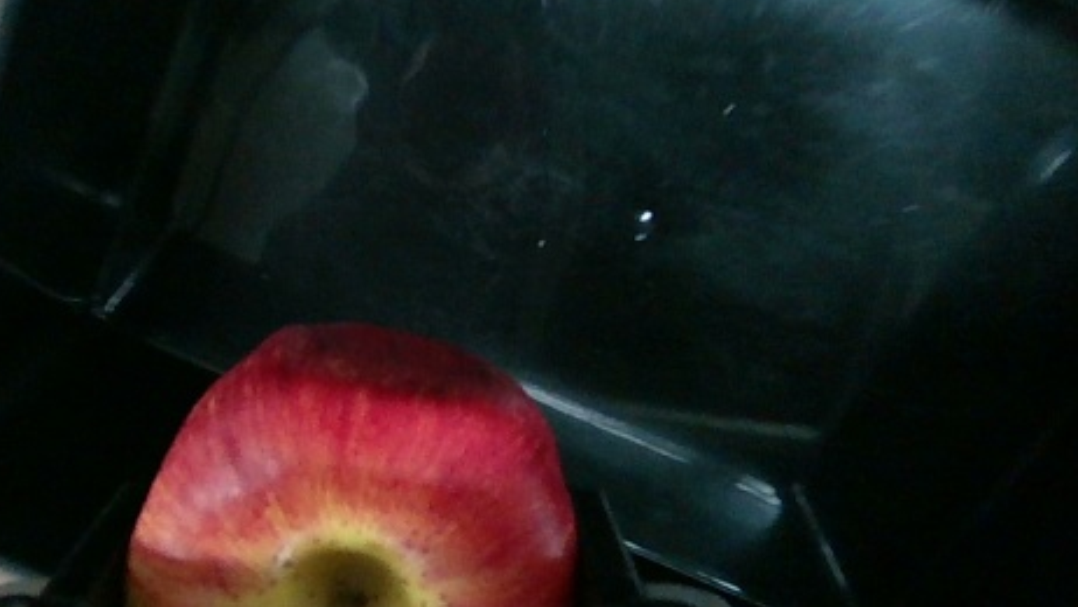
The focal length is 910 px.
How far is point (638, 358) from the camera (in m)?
0.292
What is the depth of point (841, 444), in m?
0.296
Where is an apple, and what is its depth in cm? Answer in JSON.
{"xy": [351, 563], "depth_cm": 11.7}
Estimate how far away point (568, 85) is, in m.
0.264
